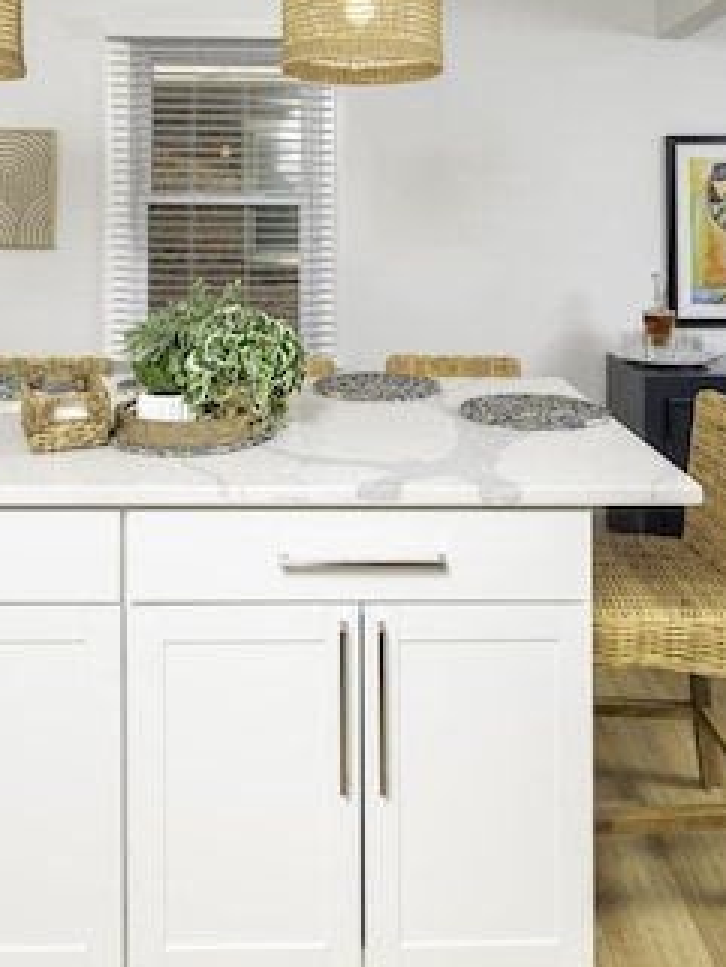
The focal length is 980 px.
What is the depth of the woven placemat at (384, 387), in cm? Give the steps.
Endpoints: (312, 386), (439, 386)
Actual size: about 32.9 cm
Size in the image = 439 - 312 = 127 px
Distance = focal length * actual size / size in the image = 980 * 32.9 / 127 = 253.9 cm
